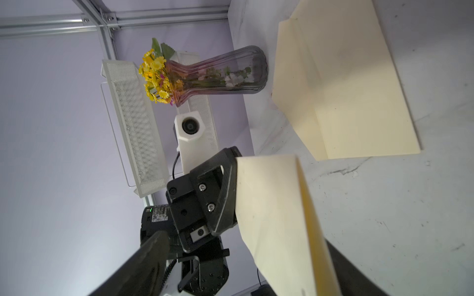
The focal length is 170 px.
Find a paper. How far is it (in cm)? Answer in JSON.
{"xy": [338, 94], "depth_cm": 21.6}
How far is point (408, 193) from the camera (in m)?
0.16
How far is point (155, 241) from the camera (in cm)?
8.4
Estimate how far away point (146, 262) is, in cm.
7.5
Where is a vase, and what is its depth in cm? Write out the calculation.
Position in the image: (234, 72)
Edges: (170, 84), (267, 66)
Apparent span = √((267 - 170)² + (84 - 66)²) = 99 px
Real span ≈ 21.6 cm
Depth = focal length × real span / apparent span = 170 × 21.6 / 99 = 37.1 cm
